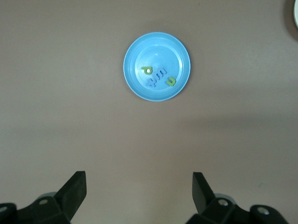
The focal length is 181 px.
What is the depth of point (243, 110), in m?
0.559
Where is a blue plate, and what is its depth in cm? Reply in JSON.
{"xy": [160, 45], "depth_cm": 53.5}
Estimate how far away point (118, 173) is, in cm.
63.6
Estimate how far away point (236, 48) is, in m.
0.528
